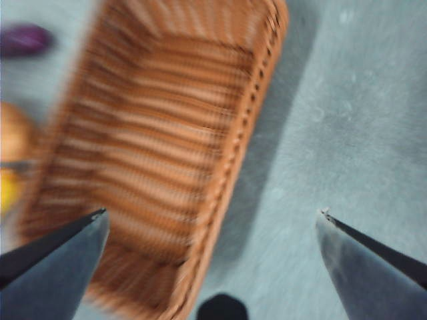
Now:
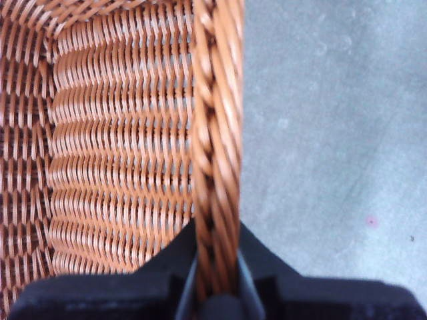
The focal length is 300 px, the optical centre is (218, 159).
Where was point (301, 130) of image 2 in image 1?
[297, 201]
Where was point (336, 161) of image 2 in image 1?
hidden
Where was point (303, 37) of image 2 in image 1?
[298, 100]
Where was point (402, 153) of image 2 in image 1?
[411, 233]
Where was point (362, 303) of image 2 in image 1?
on the gripper
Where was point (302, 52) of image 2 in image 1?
[298, 116]
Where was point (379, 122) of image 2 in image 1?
[384, 196]
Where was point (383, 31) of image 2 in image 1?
[388, 94]
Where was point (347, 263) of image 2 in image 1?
out of view
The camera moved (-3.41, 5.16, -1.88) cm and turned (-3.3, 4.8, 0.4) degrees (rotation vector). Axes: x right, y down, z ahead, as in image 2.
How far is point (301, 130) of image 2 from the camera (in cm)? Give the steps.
Same point in image 1: (297, 201)
Lens distortion: small
With the camera's turn undone = (297, 201) rotated by (3.3, -4.8, -0.4) degrees = (270, 182)
Disparity in y = 182 − 130 = 52 px
Pixels from centre = 182 − 159 = 23 px
Depth = (focal length × move down − pixels from centre × move ahead) ÷ disparity = (300 × 5.16 − 23 × (-1.88)) ÷ 52 = (1548 − (-43.24)) ÷ 52 = 1591.24 ÷ 52 = 30.6 cm
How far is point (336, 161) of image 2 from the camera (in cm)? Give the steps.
Same point in image 1: hidden, so can't triangulate
Depth by eye ≈ 29.5 cm
